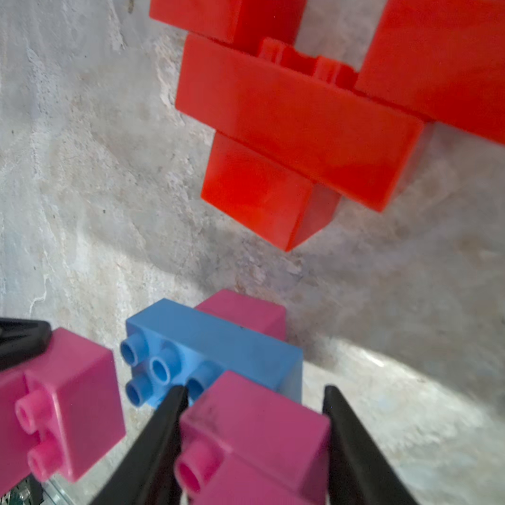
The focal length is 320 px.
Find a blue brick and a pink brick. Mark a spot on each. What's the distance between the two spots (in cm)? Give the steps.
Blue brick: at (180, 346), depth ≈ 10.4 cm
Pink brick: at (243, 423), depth ≈ 7.7 cm
Gap in the image plane ≈ 2.3 cm
Depth gap = 10.4 - 7.7 = 2.7 cm
Distance = √(gap in the image plane² + depth gap²) = √(2.3² + 2.7²) = 3.5 cm
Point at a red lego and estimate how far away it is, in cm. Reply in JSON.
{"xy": [474, 59], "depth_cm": 5.5}
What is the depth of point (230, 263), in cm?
13.6
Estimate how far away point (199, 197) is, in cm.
13.7
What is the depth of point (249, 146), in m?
0.082
